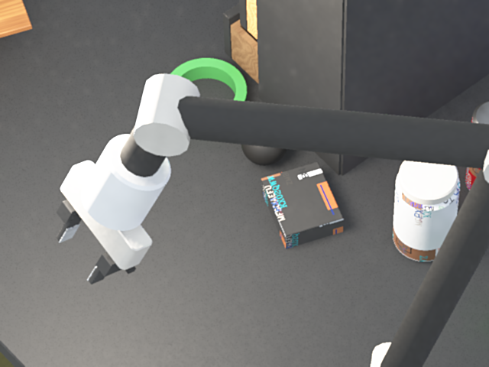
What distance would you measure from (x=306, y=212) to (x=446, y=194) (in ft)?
0.627

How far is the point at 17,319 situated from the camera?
2.423 m

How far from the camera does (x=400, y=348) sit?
2.128 metres

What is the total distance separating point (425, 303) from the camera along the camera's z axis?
2048mm

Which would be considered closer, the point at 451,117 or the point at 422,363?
the point at 422,363

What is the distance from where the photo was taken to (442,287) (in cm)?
201.4

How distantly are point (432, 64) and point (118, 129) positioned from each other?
0.394 metres

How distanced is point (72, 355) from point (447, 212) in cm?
45.6

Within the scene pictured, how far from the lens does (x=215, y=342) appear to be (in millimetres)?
2399

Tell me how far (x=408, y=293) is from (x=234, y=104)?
1.915 ft

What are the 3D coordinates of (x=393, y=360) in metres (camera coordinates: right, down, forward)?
(0.152, 0.181, 2.152)

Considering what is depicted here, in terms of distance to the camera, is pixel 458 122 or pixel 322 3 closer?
pixel 458 122

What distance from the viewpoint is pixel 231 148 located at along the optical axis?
8.378 ft

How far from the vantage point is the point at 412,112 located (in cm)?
253.8

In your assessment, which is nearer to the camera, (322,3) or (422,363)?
(422,363)

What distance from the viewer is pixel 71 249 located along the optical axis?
8.124ft

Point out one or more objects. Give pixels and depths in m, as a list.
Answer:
- jar (424,208): 2.360 m

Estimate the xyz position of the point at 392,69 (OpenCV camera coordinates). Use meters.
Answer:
(0.171, -0.131, 2.431)
